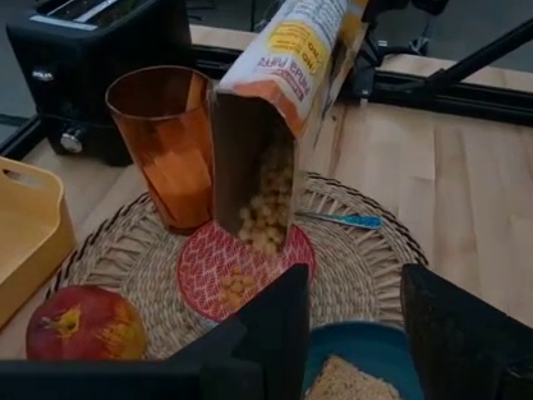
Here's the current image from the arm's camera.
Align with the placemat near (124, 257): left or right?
left
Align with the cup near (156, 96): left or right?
left
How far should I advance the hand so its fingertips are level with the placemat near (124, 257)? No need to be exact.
approximately 11 inches
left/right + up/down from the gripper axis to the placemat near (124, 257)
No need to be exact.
left by 9 inches and down by 5 inches
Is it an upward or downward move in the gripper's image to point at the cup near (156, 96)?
up
